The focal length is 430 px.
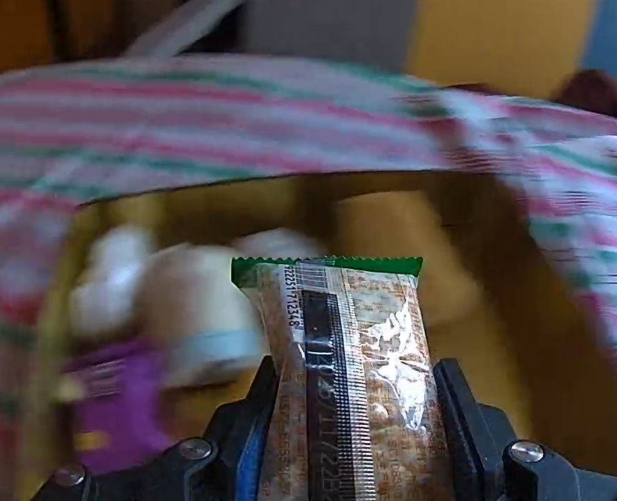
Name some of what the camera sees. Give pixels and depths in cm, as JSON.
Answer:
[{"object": "tan block", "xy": [397, 240], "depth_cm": 21.6}, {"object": "green-edged cracker packet", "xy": [355, 437], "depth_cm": 8.8}, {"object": "purple packet", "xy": [117, 395], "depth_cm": 17.5}, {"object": "open yellow-lined box", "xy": [564, 353], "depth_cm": 20.4}]

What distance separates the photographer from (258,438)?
8.5 centimetres

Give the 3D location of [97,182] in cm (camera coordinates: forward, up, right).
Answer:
(32.0, 5.5, -17.5)

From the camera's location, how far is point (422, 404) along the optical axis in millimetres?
95

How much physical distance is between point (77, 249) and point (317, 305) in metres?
0.17

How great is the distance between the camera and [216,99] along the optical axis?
39.8 centimetres

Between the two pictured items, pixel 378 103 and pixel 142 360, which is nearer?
pixel 142 360

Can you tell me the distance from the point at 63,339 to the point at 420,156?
302mm

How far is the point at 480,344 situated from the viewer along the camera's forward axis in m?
0.23

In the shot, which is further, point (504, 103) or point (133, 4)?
point (133, 4)

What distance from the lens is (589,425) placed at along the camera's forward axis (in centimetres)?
18.1

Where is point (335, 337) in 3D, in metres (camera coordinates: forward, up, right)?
(0.106, -0.022, 0.007)

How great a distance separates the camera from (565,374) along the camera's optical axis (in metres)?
0.20

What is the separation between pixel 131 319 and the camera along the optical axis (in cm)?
21.1

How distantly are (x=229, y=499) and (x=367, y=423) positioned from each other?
0.119 ft

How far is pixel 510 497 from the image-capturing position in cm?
6.4

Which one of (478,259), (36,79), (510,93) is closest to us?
(478,259)
